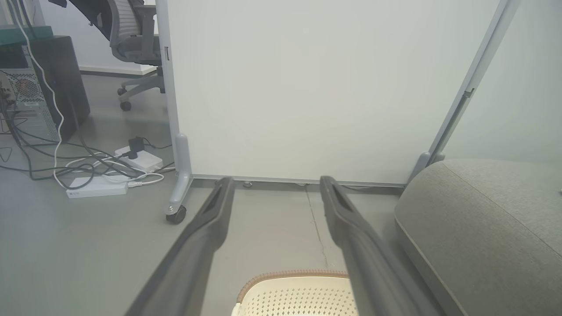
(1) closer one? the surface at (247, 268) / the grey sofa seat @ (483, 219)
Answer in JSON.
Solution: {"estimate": "grey sofa seat @ (483, 219)"}
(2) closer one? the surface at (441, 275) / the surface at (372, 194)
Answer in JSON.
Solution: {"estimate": "surface at (441, 275)"}
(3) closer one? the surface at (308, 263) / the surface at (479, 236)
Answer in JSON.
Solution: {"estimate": "surface at (479, 236)"}
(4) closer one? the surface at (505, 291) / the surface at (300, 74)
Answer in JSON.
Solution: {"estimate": "surface at (505, 291)"}
